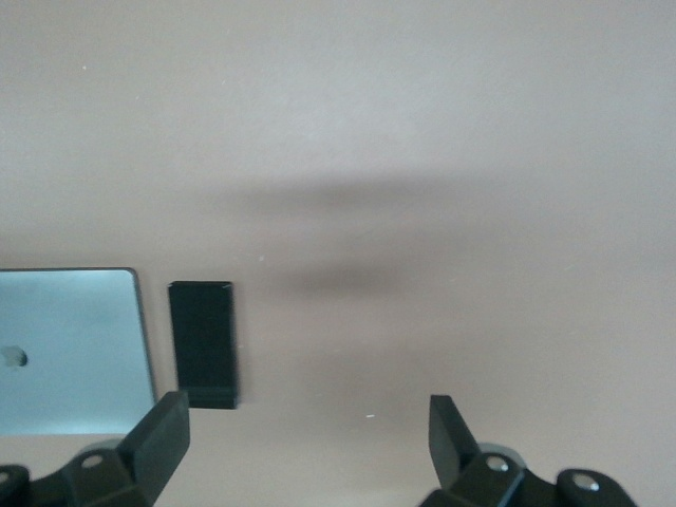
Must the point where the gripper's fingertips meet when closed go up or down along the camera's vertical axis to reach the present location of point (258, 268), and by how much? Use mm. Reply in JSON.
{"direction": "up", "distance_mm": 44}

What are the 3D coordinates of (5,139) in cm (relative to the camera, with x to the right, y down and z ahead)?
(-35.2, -12.1, 42.5)

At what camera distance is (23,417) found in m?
0.502

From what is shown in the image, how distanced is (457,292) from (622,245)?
0.607ft

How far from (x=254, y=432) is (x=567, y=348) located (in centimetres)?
39.3

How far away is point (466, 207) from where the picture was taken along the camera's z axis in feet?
1.432

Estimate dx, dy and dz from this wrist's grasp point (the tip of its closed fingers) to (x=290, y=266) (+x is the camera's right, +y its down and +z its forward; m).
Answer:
(-0.044, -0.047, 0.292)

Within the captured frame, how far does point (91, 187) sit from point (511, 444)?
1.899ft

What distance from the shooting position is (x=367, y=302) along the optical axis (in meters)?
0.465

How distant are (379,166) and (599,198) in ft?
0.777

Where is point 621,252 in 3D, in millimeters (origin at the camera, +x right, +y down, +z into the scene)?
(309, -2, 446)

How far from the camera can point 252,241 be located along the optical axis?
17.68 inches

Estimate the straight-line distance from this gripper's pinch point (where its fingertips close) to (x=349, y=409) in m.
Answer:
0.361

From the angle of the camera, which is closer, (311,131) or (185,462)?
(311,131)

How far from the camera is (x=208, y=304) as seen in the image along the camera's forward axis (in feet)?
1.507

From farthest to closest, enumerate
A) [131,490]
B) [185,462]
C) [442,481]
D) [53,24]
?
[185,462] → [53,24] → [442,481] → [131,490]

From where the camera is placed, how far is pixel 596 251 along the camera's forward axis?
17.55 inches

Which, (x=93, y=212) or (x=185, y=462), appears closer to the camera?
(x=93, y=212)

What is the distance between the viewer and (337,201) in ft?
1.434

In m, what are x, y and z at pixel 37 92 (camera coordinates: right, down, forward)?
(-0.310, -0.166, 0.414)

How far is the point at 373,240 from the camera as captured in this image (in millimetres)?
447

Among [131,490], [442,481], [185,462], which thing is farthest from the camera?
[185,462]

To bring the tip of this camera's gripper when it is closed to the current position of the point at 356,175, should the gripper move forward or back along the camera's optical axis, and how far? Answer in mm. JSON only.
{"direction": "forward", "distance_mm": 266}

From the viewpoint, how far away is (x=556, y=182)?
428 mm

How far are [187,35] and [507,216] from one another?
1.230 feet

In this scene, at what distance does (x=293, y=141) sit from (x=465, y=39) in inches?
7.70
